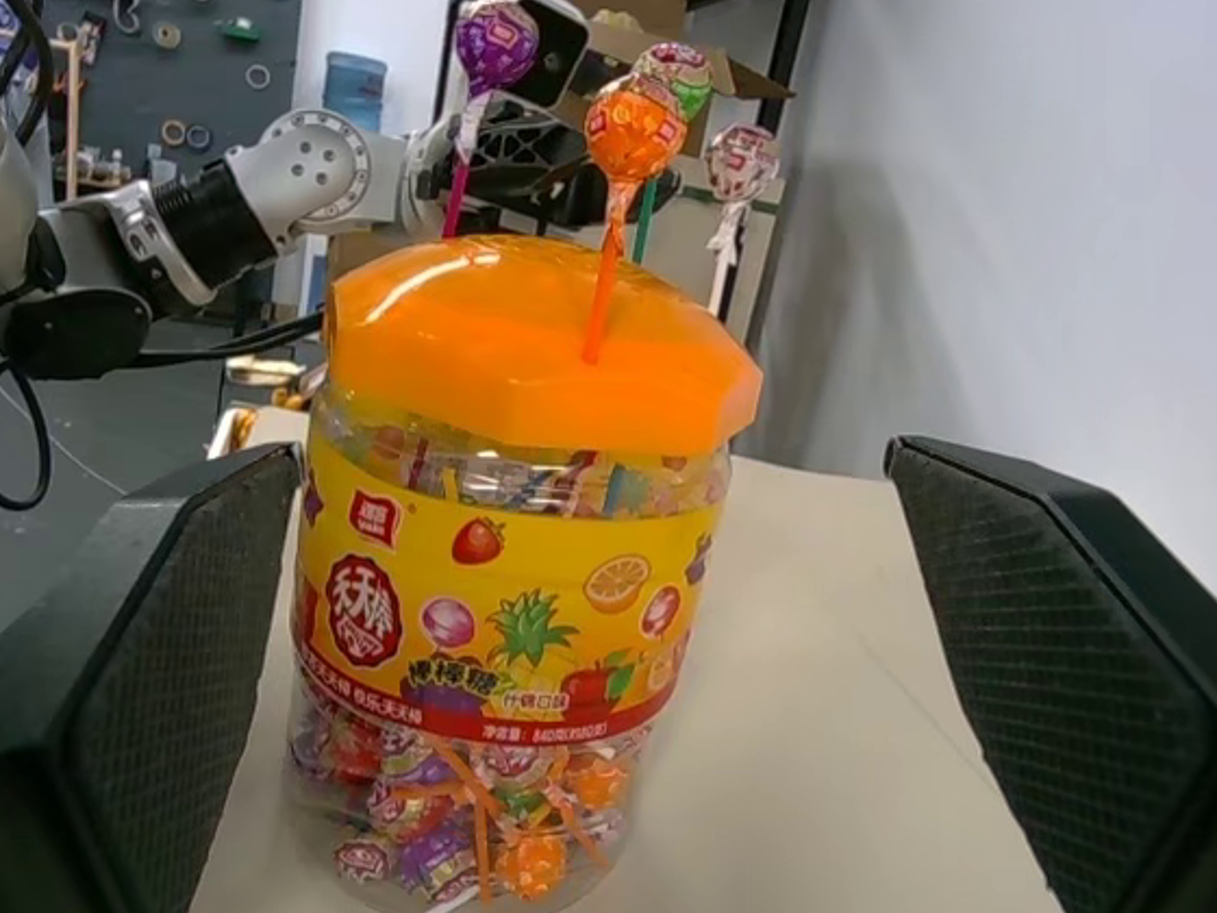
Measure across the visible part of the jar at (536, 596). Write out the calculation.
Actual size ≈ 12.3 cm
Edges: (301, 531), (687, 638)
Size in the image = sqrt((687 - 301)^2 + (638 - 531)^2) = 401 px
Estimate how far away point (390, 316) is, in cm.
23.2
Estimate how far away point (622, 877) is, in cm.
30.4
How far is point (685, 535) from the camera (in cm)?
25.0
